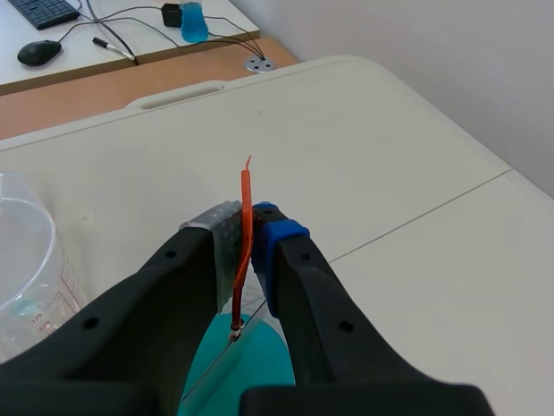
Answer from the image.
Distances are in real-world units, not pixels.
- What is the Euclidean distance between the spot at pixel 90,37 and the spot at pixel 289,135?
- 29.9 in
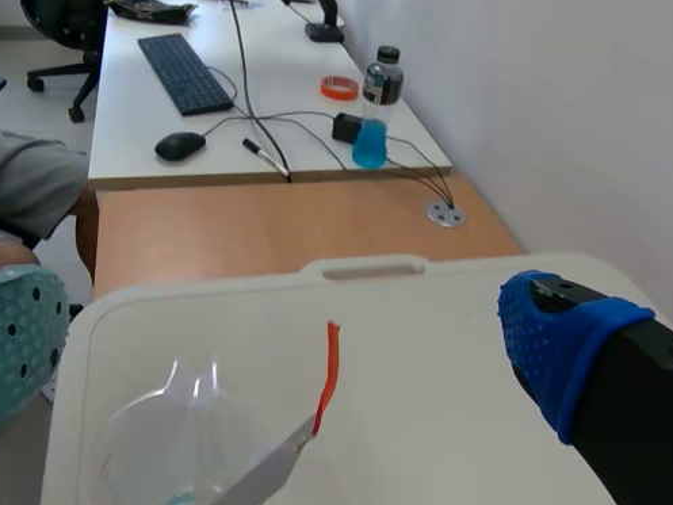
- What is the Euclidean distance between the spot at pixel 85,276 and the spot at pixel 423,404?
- 59.3 in
